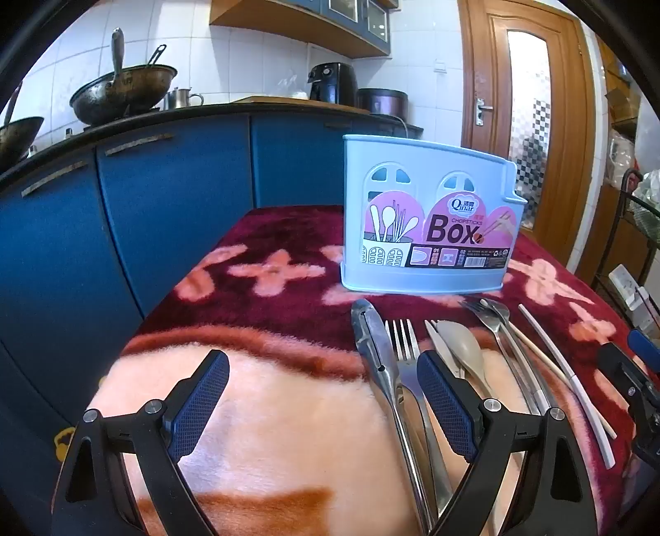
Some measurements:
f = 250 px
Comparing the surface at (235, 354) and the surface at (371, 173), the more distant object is the surface at (371, 173).
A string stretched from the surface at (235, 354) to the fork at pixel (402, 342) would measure 5 inches.
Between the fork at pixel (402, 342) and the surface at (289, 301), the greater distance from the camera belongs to the surface at (289, 301).
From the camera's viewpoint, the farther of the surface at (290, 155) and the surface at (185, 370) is the surface at (290, 155).
